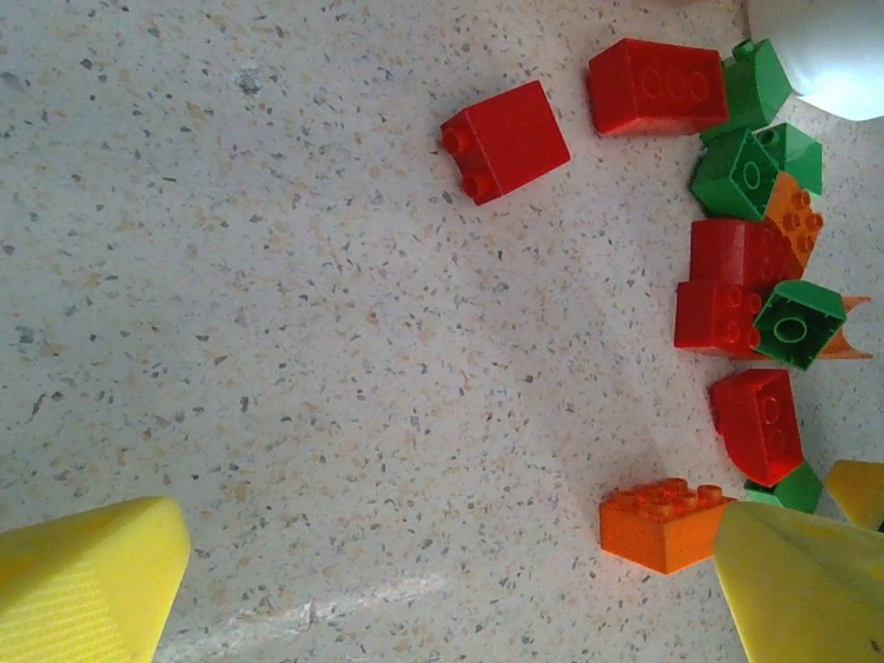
If I tell the robot to shift its gripper rightward in the camera frame, will that help it reach the orange brick at column 663, row 522?

Yes.

With pixel x growing to the right, is the long red brick at column 656, row 86's x-coordinate larger or smaller than the gripper's in the camera image?

Larger.

If something struck the orange brick at column 663, row 522 on its right as seen in the photo, would the orange brick at column 663, row 522 move toward the middle or the edge of the frame?

The middle.

